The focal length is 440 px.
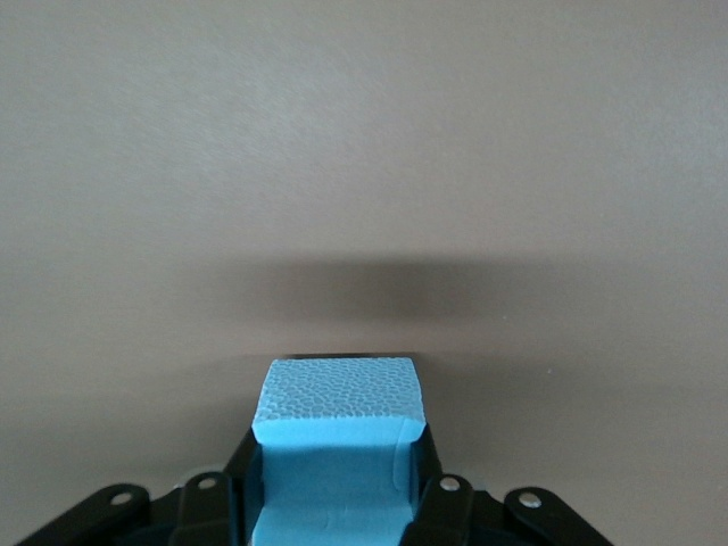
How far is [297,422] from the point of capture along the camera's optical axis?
0.468 feet

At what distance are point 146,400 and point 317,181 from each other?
13.1 centimetres

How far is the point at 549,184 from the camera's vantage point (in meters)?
0.192

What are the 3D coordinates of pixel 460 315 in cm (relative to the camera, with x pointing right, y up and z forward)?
(4.2, -1.7, 20.2)

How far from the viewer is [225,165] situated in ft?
0.620

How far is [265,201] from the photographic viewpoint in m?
0.193

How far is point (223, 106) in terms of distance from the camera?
0.603ft

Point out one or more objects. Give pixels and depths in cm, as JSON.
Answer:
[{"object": "blue block", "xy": [339, 449], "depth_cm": 14.4}]

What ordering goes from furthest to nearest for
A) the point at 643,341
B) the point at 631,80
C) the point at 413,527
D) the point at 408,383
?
the point at 643,341
the point at 631,80
the point at 408,383
the point at 413,527

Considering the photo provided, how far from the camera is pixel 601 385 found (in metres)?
0.214

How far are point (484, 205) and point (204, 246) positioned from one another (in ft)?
0.409

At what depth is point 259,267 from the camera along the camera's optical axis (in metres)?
0.199

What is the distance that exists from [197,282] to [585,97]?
0.612ft

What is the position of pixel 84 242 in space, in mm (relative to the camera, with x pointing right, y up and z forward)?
(-124, 15, 191)

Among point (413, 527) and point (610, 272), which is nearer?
point (413, 527)

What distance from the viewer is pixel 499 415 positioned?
214 millimetres

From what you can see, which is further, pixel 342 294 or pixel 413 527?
pixel 342 294

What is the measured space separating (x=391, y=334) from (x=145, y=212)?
12.2cm
